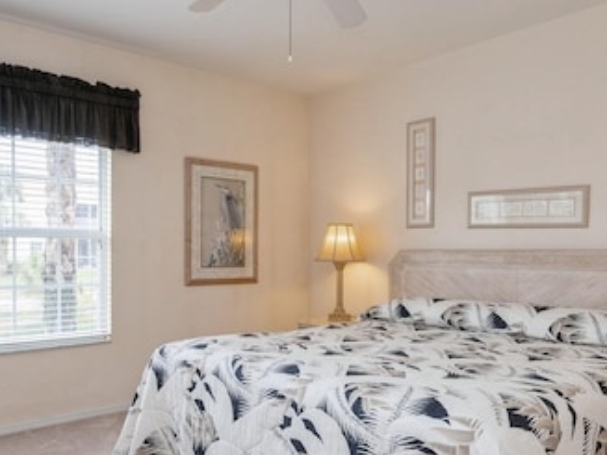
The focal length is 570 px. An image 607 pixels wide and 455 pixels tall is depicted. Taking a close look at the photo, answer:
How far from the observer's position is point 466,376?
6.98ft

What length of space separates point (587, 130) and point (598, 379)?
187cm

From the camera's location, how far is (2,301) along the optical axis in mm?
3634

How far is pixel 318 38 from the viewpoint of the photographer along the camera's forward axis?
3.96m

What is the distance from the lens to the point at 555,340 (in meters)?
2.93

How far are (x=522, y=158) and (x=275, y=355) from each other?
2228 mm

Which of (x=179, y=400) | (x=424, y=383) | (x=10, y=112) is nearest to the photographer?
(x=424, y=383)

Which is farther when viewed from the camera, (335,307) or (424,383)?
(335,307)

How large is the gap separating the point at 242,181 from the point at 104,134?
1.22 meters

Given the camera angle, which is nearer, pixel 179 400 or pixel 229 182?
pixel 179 400

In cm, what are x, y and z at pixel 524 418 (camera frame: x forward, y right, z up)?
(170, 67, -58)

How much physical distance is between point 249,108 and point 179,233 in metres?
1.26

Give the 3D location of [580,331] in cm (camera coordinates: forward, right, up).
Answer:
(286, 140, -53)

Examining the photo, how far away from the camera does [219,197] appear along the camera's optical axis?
4684 millimetres

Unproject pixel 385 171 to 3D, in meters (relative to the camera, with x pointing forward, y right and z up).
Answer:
(4.66, 0.66, 0.44)

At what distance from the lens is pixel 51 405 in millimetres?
3777

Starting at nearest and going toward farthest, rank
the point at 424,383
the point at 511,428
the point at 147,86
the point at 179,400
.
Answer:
the point at 511,428, the point at 424,383, the point at 179,400, the point at 147,86

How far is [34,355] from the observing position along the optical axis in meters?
3.72

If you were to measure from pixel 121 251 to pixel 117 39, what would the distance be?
1.45 metres

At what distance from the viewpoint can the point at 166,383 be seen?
289 centimetres

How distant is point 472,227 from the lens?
159 inches

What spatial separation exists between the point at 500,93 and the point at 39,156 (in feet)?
10.1

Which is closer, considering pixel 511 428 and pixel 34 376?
pixel 511 428
